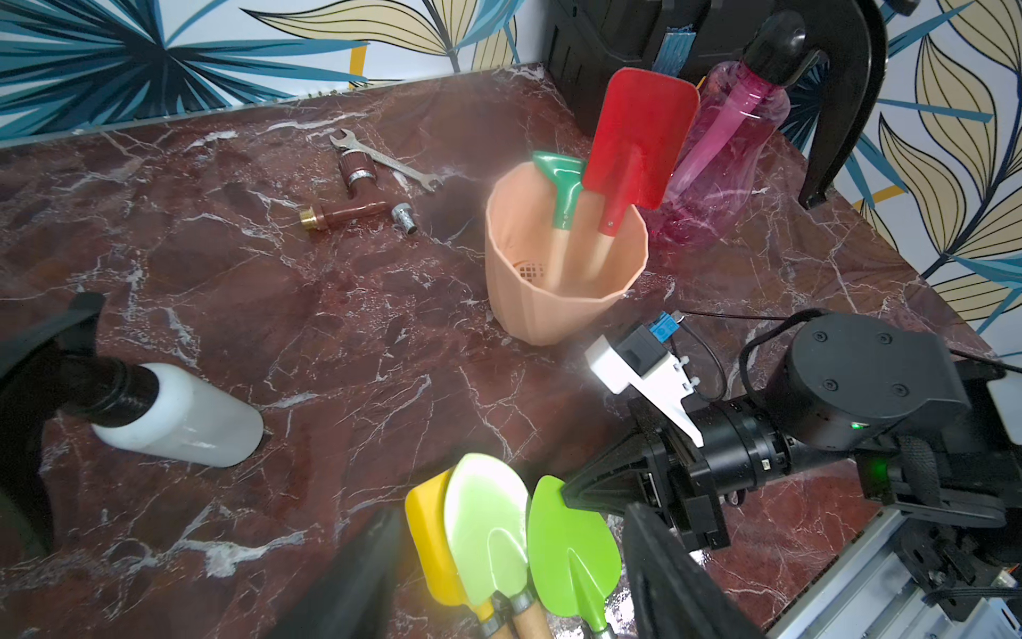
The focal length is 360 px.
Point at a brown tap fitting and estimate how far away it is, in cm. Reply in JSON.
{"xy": [367, 198], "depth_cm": 39.4}
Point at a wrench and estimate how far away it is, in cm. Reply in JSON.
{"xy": [423, 180], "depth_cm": 44.0}
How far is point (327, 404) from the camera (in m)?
0.321
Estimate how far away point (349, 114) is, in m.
0.471
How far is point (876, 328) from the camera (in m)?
0.195
